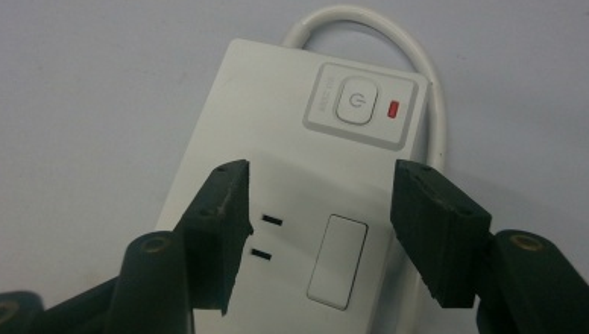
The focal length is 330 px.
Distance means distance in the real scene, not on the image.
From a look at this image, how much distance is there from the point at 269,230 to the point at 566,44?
0.15 meters

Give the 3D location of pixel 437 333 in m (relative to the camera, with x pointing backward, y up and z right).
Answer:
(-0.125, -0.063, 0.054)

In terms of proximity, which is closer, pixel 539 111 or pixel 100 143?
pixel 539 111

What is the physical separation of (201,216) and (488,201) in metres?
0.12

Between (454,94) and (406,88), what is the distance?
38mm

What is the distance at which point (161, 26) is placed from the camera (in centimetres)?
18.1

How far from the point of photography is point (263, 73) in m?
0.14

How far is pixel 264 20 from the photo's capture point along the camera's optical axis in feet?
0.56

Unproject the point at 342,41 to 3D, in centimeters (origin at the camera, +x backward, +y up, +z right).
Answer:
(-16.2, 6.2, 2.4)

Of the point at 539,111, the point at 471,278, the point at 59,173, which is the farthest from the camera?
the point at 59,173

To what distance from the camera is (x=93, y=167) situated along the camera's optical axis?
6.46 inches

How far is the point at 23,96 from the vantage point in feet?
0.60

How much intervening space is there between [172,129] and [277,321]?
10.3 cm

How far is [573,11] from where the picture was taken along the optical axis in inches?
5.85

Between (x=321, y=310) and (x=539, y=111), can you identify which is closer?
(x=321, y=310)

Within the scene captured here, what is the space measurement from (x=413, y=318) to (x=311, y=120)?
0.257 feet

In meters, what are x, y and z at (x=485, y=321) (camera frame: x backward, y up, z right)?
(-0.065, -0.031, 0.038)

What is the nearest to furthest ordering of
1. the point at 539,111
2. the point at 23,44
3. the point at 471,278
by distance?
the point at 471,278, the point at 539,111, the point at 23,44

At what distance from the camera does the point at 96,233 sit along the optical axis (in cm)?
15.5

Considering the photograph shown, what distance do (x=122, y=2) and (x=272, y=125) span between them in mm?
136

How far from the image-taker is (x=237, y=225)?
0.08 m

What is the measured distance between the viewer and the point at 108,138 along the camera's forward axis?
0.17m

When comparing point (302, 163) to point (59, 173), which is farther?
point (59, 173)
